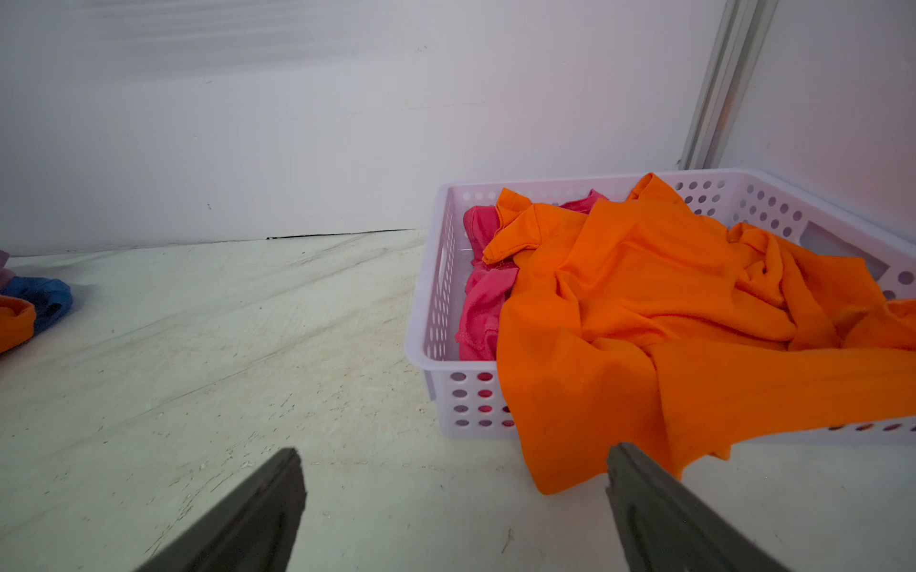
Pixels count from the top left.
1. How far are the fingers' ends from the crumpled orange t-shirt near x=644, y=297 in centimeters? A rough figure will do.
20 cm
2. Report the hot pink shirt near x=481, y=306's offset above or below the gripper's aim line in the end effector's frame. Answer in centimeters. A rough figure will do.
Down: 3 cm
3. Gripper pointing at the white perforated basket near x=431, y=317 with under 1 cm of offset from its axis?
No
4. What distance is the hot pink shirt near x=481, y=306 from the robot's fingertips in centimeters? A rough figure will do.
15 cm
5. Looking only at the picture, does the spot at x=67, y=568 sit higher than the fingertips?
No
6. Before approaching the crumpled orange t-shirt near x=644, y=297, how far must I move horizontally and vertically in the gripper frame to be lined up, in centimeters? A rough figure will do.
Right: 14 cm and down: 3 cm
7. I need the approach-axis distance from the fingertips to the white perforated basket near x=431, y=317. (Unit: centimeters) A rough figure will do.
11 cm
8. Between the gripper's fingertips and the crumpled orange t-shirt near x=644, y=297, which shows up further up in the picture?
The crumpled orange t-shirt near x=644, y=297
